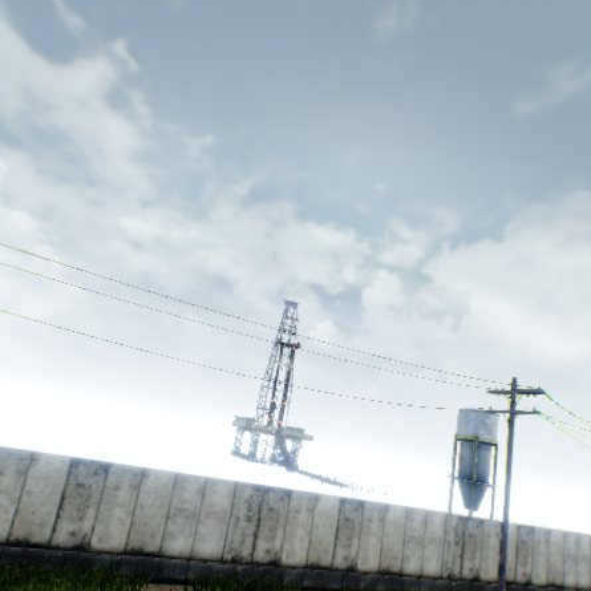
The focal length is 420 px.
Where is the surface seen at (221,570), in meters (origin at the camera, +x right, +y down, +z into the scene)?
(-2.84, 10.54, 14.84)

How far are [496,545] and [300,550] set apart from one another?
440 inches

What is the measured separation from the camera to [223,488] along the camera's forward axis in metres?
15.6

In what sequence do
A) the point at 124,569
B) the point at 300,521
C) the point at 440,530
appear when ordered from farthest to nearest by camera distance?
the point at 440,530 > the point at 300,521 > the point at 124,569

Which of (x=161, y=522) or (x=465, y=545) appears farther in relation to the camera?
(x=465, y=545)

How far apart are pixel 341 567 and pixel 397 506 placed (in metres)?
3.78

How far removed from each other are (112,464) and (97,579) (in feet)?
11.7

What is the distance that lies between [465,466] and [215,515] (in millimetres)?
38940

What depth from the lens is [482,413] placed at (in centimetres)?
4694

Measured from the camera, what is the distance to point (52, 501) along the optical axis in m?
13.0

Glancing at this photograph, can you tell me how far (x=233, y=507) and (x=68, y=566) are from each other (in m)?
5.91

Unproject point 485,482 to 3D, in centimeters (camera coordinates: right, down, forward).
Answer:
(2011, 2062, 4509)

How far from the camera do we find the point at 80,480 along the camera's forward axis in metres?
13.5

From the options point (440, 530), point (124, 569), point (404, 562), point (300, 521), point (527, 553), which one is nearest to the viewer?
point (124, 569)

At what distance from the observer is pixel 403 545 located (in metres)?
18.7

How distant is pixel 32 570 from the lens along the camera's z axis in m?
11.9

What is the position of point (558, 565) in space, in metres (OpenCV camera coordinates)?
(14.21, 14.95, 22.74)

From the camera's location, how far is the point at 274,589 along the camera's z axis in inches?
579

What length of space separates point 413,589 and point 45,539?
15.7 metres

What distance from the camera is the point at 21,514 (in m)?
12.5

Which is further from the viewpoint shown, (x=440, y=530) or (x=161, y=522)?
(x=440, y=530)

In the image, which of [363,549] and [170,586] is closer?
[170,586]

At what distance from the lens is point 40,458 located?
43.1 feet
